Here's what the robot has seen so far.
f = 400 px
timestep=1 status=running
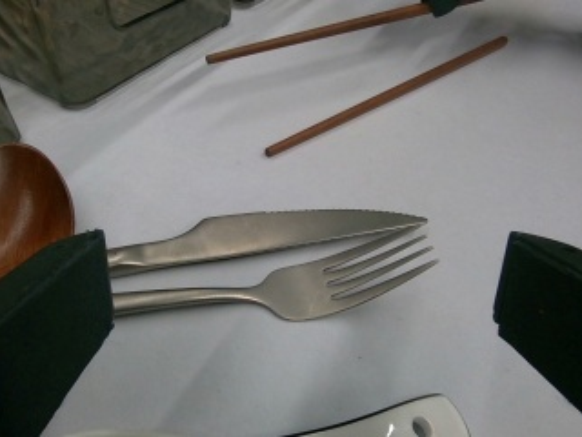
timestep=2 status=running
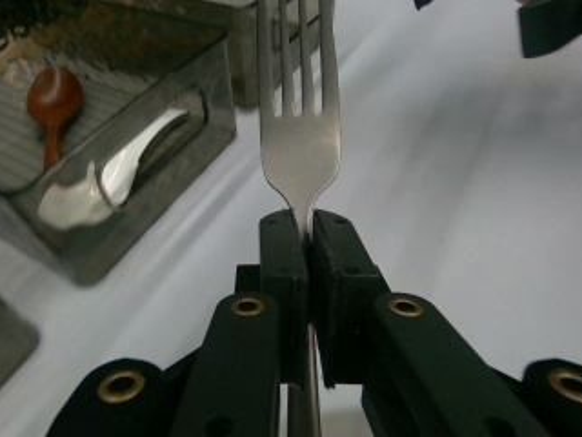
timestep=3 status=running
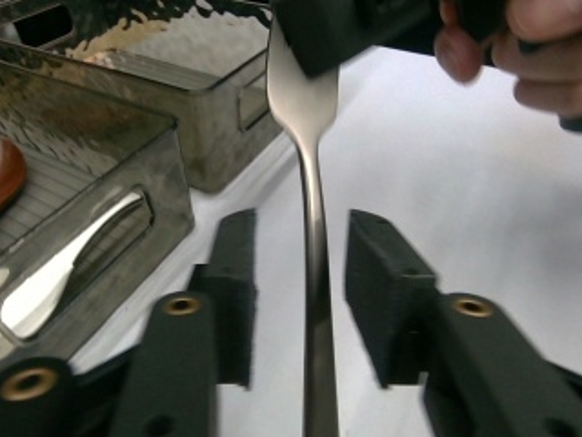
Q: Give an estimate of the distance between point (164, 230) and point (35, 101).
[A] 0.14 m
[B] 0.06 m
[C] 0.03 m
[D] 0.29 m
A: [A]
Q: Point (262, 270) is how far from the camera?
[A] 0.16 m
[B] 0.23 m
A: [B]
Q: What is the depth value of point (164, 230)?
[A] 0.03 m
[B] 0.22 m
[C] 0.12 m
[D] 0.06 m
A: [B]
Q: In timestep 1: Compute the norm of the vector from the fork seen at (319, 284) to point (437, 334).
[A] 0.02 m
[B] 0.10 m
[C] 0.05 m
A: [C]
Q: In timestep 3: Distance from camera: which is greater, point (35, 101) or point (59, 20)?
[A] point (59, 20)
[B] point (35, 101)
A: [A]
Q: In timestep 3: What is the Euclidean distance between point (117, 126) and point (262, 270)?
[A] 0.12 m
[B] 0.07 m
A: [A]
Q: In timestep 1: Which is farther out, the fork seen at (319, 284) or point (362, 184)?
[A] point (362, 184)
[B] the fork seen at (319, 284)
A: [A]
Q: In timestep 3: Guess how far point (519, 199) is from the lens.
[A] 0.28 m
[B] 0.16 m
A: [A]
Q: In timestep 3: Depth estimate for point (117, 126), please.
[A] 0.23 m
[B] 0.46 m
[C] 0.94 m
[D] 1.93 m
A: [A]
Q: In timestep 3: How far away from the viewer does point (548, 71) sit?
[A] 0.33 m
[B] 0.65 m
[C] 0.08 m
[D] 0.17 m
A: [D]
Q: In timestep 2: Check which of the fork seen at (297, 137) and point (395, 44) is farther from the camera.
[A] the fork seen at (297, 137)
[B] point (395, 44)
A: [B]
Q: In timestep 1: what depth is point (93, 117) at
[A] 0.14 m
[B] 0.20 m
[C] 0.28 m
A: [B]
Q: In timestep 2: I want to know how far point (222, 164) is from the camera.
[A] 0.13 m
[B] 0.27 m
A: [B]
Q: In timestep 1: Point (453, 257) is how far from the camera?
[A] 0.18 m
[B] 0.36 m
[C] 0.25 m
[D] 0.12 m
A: [A]
